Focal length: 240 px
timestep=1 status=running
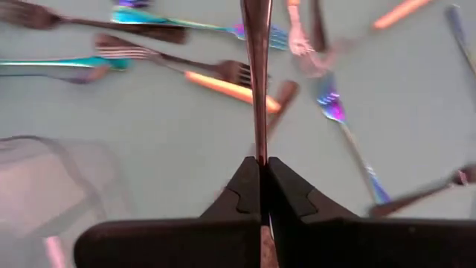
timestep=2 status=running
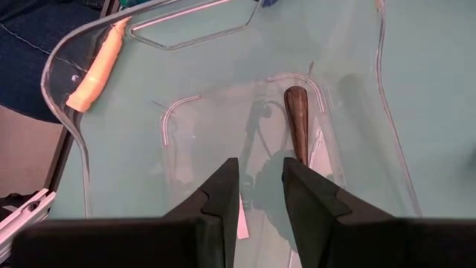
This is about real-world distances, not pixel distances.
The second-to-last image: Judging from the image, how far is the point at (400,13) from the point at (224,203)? 0.384 meters
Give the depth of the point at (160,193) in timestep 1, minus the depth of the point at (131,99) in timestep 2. 0.048 meters
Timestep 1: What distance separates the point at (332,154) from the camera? 0.315 meters
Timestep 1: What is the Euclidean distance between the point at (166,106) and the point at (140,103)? 0.030 meters
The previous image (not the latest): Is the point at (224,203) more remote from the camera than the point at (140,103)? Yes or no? no
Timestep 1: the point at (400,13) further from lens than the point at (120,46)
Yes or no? yes
